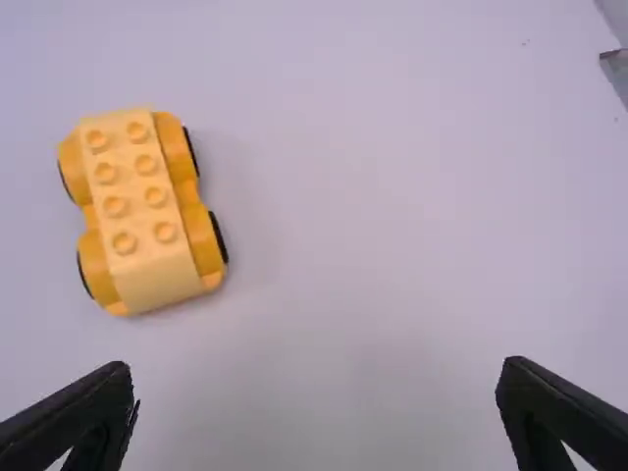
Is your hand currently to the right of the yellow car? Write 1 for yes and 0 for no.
1
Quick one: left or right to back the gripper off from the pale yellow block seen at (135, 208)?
right
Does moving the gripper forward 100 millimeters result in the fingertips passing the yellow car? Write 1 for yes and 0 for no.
1
